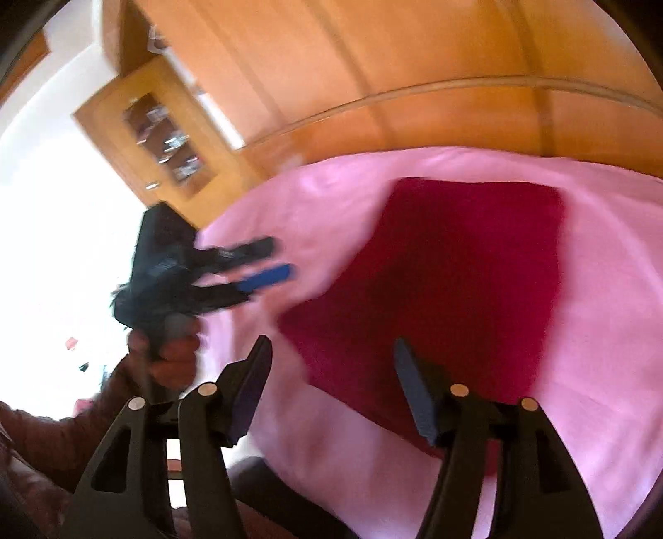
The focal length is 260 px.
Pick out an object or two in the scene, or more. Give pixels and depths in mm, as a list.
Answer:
- wooden cabinet (161, 133): 1684 mm
- garment (447, 282): 236 mm

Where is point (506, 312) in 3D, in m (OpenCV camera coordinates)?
(0.152, 0.028, 0.186)

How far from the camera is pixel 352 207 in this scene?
429 mm

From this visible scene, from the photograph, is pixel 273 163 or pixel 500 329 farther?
pixel 273 163

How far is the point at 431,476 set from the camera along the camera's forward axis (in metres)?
0.144

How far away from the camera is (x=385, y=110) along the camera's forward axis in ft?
1.619

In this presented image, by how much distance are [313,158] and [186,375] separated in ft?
2.519

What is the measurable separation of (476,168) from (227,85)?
0.857 meters

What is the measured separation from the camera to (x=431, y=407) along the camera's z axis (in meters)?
0.073

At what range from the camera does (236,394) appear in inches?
3.07

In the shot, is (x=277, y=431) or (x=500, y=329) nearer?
(x=500, y=329)

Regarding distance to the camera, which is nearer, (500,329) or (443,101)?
(500,329)

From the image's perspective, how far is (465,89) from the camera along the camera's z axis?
0.337 meters

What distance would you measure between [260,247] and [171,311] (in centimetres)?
11.2

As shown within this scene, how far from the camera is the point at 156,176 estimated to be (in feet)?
6.031

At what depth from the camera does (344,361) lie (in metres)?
0.249

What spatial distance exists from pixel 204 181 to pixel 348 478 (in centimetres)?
256.7

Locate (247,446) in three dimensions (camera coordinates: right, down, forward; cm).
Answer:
(-10.4, 20.2, 25.3)
